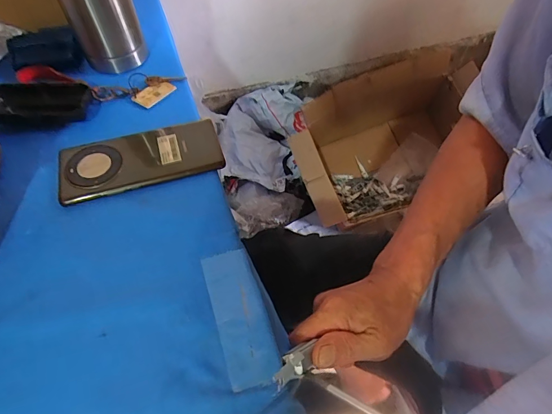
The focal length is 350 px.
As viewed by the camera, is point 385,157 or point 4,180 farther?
point 385,157

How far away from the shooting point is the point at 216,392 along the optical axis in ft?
0.867

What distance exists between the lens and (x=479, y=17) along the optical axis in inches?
40.45

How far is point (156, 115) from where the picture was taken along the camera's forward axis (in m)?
0.424

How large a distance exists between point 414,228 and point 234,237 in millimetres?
182

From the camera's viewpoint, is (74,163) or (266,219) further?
(266,219)

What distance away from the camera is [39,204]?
0.357 meters

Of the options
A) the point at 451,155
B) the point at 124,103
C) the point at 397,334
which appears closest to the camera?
the point at 397,334

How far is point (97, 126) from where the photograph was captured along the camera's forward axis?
15.72 inches

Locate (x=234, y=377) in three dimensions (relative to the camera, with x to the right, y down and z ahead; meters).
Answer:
(-0.031, 0.128, 0.270)

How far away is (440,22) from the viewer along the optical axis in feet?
3.305

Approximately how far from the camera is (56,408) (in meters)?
0.261

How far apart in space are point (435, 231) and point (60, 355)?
341mm

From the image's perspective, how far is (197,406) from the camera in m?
0.259

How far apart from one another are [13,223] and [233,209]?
0.617 m

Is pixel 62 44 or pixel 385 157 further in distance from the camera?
pixel 385 157

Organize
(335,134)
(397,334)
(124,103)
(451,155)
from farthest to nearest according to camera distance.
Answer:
(335,134) > (124,103) > (451,155) > (397,334)

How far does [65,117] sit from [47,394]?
0.914 ft

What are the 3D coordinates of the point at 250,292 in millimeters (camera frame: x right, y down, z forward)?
(-22, 74, 309)

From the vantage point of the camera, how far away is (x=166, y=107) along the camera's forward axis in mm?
433

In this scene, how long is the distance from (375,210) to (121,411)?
0.853 m

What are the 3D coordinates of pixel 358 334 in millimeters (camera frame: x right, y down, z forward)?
(72, 109, 304)

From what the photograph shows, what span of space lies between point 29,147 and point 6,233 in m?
0.107
